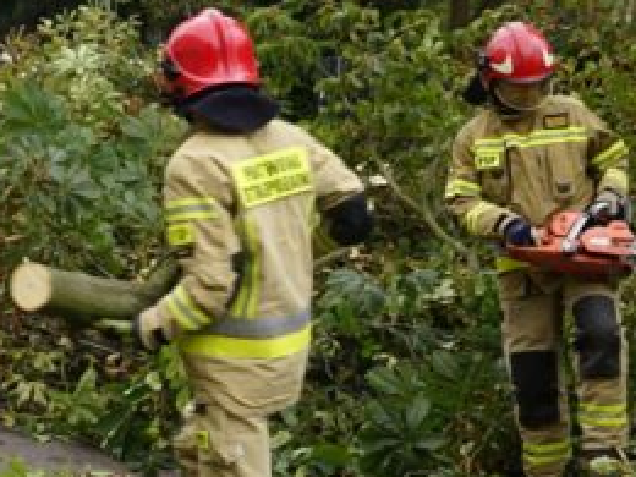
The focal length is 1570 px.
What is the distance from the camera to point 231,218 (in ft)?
12.9

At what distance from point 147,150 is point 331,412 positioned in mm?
1799

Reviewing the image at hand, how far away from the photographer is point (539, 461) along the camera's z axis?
5.85 m

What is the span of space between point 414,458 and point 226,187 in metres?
2.34

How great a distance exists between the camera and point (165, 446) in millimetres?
6503

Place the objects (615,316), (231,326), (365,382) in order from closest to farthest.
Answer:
(231,326) → (615,316) → (365,382)

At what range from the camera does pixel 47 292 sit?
13.6ft

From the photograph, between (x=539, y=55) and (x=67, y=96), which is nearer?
(x=539, y=55)

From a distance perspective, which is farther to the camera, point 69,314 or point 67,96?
point 67,96

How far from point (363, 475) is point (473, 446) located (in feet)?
1.52

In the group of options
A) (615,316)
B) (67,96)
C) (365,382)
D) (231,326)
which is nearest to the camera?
(231,326)

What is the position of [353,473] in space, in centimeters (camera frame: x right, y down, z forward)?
(14, 91, 607)

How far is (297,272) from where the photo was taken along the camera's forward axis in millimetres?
4058

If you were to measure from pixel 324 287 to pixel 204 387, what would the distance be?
9.91 ft

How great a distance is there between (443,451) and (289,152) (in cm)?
237

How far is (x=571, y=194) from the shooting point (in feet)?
19.1

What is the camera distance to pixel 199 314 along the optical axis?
3862mm

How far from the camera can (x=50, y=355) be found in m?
7.48

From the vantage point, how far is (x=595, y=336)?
5648 mm

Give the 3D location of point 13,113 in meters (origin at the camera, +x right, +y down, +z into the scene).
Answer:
(-1.41, -0.58, 7.28)

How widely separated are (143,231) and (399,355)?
4.73 ft

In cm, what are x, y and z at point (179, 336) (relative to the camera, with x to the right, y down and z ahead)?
(-35, 25, 400)

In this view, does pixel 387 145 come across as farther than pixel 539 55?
Yes
